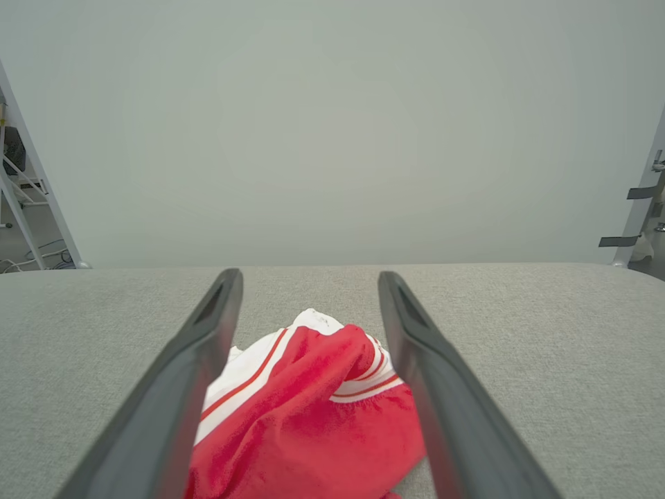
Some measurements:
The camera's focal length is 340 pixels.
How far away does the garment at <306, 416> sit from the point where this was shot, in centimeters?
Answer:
Looks like 18.9 centimeters.
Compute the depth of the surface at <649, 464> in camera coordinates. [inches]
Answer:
The surface at <649, 464> sits about 8.5 inches away.
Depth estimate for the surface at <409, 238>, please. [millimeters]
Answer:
692 millimeters.
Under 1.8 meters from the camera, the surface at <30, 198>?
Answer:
no
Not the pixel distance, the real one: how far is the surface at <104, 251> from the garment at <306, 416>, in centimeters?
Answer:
79.7 centimeters or so.
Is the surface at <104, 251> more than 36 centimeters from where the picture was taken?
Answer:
yes
